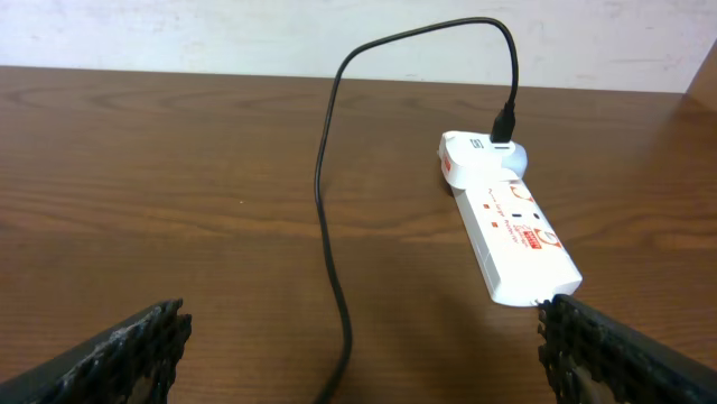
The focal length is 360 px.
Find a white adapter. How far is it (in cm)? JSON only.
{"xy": [529, 269], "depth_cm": 25.3}
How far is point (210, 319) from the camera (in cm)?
24.5
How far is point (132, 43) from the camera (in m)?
0.539
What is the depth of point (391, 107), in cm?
50.5
